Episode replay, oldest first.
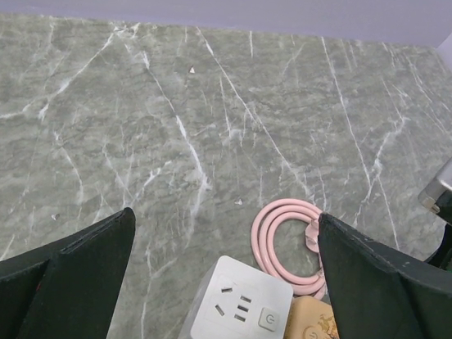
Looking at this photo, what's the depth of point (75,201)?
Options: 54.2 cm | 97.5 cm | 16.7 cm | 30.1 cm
30.1 cm
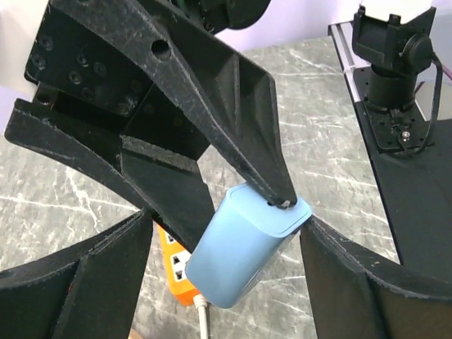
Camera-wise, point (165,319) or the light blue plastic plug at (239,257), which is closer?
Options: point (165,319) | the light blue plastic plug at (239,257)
the light blue plastic plug at (239,257)
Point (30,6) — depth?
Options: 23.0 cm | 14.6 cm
14.6 cm
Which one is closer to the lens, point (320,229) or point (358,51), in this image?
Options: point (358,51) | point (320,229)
point (320,229)
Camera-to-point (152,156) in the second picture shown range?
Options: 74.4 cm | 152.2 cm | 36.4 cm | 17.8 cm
17.8 cm
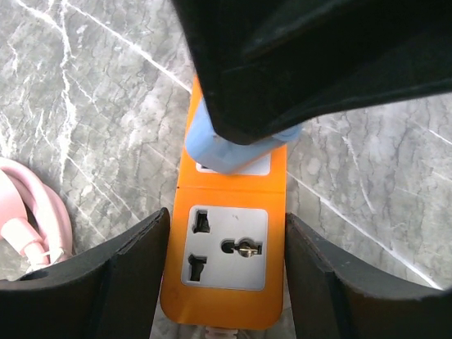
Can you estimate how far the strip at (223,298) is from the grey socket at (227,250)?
1.9 cm
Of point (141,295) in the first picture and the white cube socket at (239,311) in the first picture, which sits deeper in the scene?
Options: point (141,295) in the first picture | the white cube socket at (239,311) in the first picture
point (141,295) in the first picture
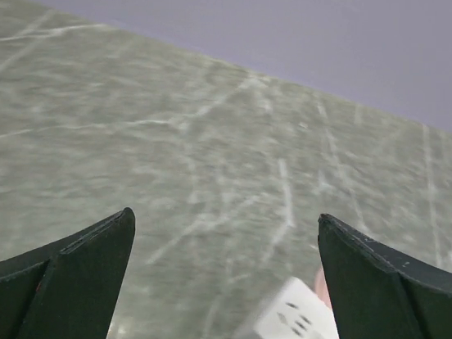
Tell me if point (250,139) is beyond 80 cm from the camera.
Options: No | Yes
No
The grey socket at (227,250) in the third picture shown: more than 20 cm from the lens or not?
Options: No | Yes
No
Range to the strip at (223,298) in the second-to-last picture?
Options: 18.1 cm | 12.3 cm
12.3 cm
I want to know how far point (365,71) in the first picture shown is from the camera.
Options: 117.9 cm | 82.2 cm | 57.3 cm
57.3 cm
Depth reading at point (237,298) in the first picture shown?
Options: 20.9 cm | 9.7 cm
20.9 cm
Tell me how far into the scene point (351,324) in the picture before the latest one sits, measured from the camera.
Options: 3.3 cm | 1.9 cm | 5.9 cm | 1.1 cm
5.9 cm
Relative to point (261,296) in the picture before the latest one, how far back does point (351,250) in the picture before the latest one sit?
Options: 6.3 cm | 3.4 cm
3.4 cm
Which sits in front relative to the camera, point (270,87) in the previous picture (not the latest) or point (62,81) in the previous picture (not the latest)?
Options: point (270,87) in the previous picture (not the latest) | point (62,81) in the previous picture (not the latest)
point (270,87) in the previous picture (not the latest)
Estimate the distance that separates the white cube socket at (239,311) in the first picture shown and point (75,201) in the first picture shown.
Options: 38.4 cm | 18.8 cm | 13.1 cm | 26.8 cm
18.8 cm
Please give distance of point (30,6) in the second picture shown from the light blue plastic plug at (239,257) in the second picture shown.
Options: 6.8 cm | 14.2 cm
14.2 cm
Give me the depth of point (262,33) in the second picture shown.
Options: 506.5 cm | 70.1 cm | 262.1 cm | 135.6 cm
70.1 cm
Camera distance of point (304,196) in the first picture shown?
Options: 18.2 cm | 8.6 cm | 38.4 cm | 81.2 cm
38.4 cm
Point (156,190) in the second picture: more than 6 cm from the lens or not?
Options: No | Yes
Yes
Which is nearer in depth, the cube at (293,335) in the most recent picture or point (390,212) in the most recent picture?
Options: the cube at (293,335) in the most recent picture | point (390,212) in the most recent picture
the cube at (293,335) in the most recent picture
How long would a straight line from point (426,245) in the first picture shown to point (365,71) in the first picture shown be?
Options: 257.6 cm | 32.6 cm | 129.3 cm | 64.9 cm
32.6 cm
